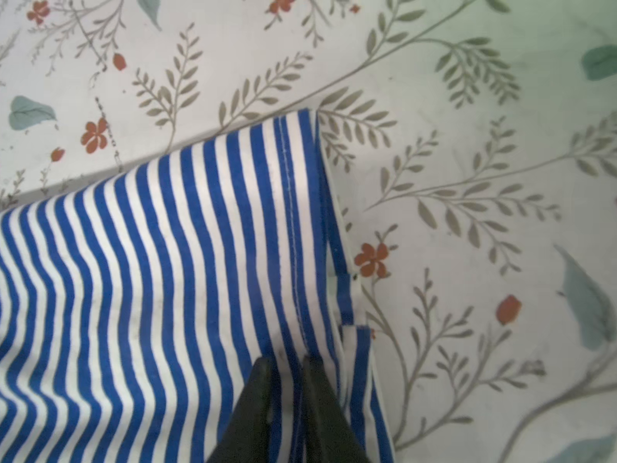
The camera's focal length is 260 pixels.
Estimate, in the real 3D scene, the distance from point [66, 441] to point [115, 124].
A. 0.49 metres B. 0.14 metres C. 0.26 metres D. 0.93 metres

B

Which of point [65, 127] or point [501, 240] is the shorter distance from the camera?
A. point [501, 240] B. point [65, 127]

A

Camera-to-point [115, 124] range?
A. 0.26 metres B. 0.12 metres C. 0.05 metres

B

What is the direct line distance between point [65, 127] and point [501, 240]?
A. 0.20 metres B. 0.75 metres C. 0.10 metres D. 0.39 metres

A

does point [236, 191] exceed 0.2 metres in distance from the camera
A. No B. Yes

A

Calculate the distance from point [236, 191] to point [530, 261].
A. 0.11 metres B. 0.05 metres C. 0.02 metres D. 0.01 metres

A

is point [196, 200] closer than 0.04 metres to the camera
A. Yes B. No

B

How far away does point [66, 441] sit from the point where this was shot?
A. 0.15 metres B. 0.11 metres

B

